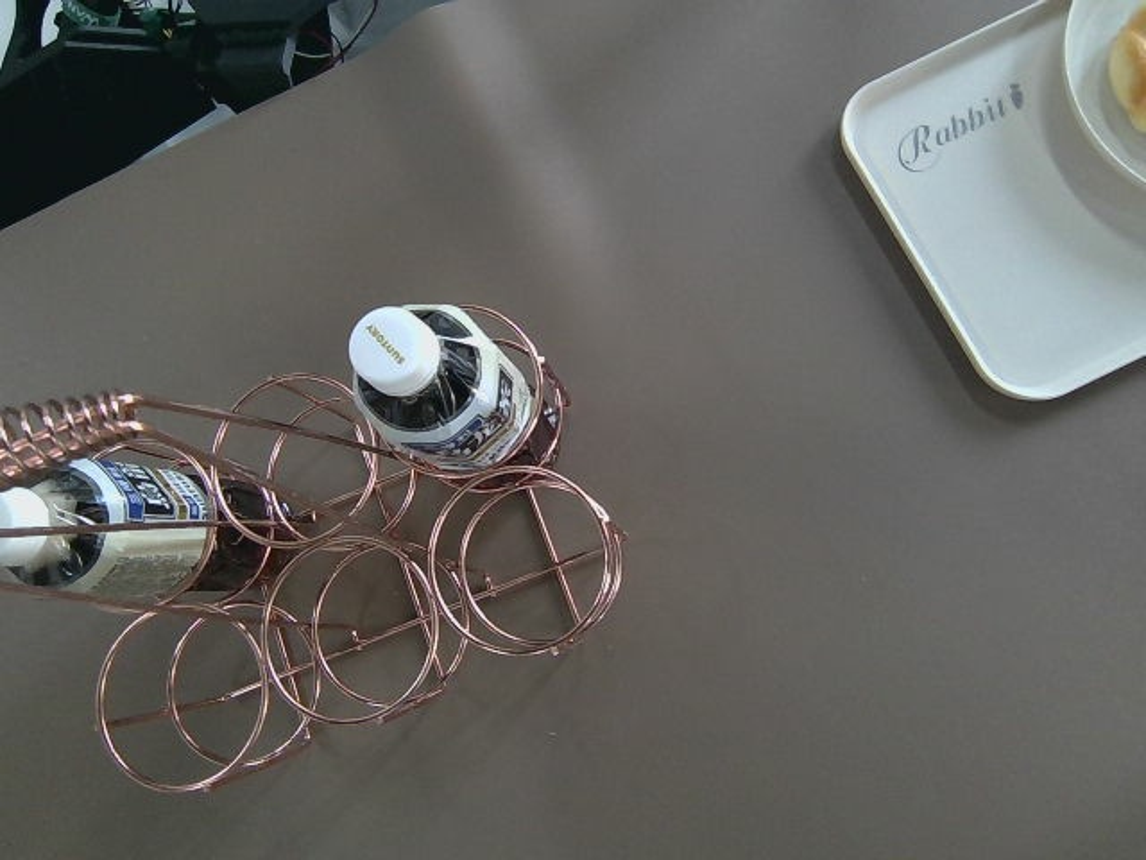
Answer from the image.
Prompt: Scanning this image right to left, as in Arabic, would you reach the cap near (396,350) after or before the centre?
Response: after

Prompt: After a quarter turn to the right, which edge would the cap near (396,350) be closer to, the bottom or top?
Response: top

